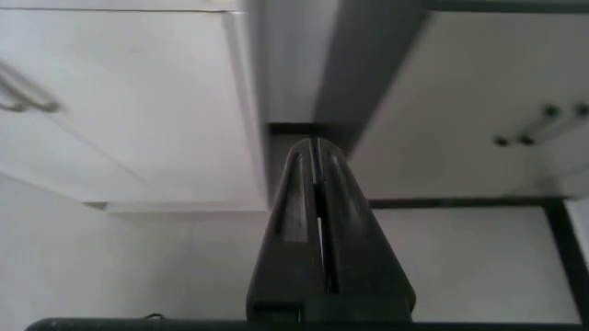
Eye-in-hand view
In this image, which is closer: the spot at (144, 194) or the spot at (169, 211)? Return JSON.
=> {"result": "spot at (144, 194)"}
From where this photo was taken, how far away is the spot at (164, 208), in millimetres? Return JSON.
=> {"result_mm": 1077}
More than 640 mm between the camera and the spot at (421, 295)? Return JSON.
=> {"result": true}
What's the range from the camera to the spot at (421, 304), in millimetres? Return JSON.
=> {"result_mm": 1048}
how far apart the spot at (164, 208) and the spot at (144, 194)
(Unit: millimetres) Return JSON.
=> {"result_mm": 171}
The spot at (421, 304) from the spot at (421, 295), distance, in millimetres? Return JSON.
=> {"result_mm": 30}
